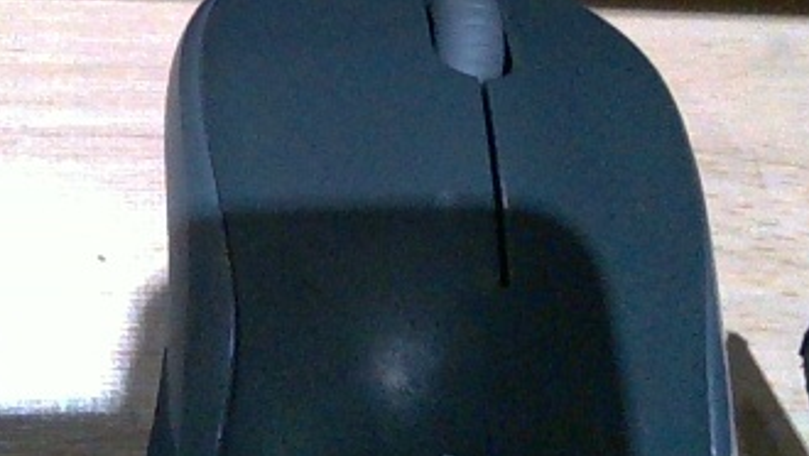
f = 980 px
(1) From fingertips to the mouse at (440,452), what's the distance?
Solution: Around 20 millimeters
